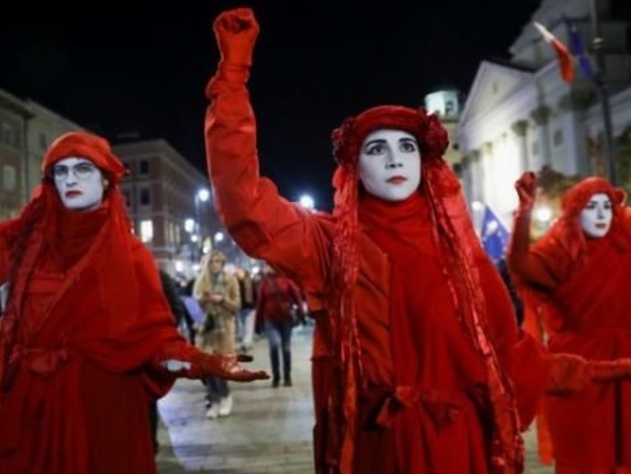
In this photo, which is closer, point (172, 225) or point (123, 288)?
point (123, 288)

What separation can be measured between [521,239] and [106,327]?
216 cm

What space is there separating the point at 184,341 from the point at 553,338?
214cm

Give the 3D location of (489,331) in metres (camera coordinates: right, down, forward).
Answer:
(0.58, 0.32, 2.57)

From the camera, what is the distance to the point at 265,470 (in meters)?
6.18

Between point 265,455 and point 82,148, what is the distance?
13.2ft

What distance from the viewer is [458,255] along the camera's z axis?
263cm

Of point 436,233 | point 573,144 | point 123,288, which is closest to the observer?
point 436,233

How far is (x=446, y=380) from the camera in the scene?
8.19 feet

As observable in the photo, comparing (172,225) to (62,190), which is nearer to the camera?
(62,190)

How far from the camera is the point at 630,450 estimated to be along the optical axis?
392cm

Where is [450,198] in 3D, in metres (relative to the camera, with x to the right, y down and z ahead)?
(0.48, -0.14, 2.76)

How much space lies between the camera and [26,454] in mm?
3113

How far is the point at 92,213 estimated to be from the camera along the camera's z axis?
3.50 m

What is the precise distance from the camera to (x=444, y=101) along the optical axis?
242ft

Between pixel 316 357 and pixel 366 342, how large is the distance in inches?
6.8

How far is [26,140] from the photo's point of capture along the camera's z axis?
47337 mm

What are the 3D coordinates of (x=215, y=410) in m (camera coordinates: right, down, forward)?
(-1.16, 2.02, 8.99)

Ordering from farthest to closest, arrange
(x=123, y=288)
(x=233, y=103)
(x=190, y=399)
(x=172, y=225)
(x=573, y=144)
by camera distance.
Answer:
1. (x=172, y=225)
2. (x=573, y=144)
3. (x=190, y=399)
4. (x=123, y=288)
5. (x=233, y=103)

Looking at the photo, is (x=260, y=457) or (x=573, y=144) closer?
(x=260, y=457)

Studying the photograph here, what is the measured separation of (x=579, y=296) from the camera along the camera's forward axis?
13.6 ft

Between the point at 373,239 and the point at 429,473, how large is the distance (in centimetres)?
79

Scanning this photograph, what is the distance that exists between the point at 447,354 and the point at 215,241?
69220 millimetres
